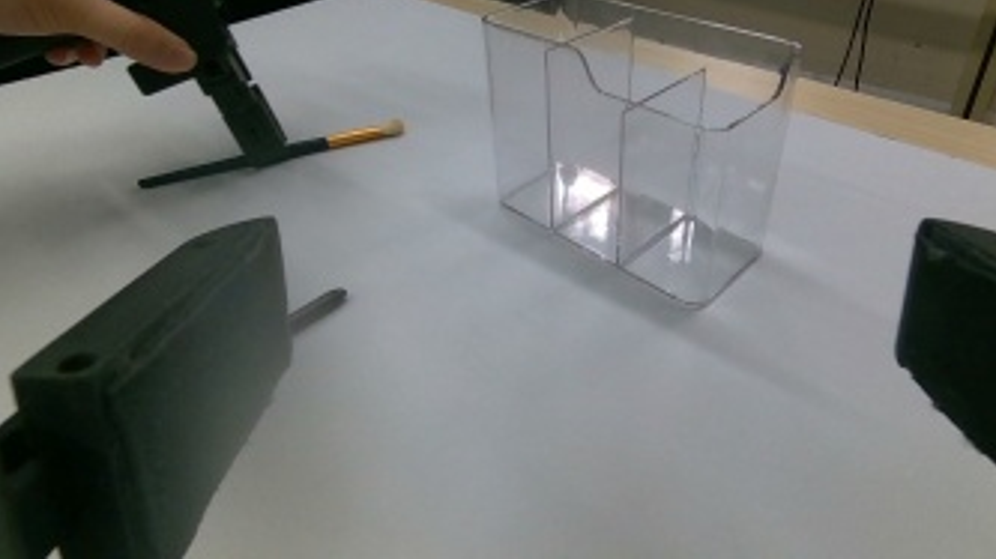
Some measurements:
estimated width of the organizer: 13.3 centimeters.
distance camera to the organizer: 26.5 centimeters.
